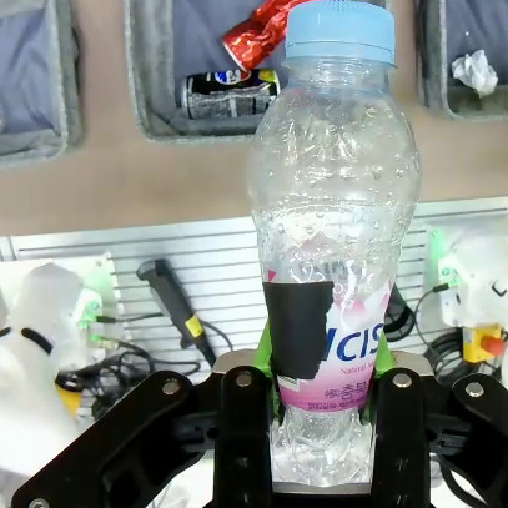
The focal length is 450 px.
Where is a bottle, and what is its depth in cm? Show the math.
Location: (335, 177)
Edge pixels: (258, 243), (400, 243)
Size in the image = 400 - 258 = 142 px
Actual size ≈ 3.5 cm
Distance from the camera = focal length × actual size / size in the image = 450 × 3.5 / 142 = 11.1 cm
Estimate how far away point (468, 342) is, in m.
0.879
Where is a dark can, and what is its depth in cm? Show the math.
Location: (217, 95)
Edge pixels: (229, 71), (231, 117)
Size in the image = √((231 - 229)² + (117 - 71)²) = 46 px
Actual size ≈ 5.5 cm
Distance from the camera = focal length × actual size / size in the image = 450 × 5.5 / 46 = 53.8 cm
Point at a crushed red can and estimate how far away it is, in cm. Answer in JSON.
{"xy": [254, 39], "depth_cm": 47.5}
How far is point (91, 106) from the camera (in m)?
0.525
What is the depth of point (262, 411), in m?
0.100
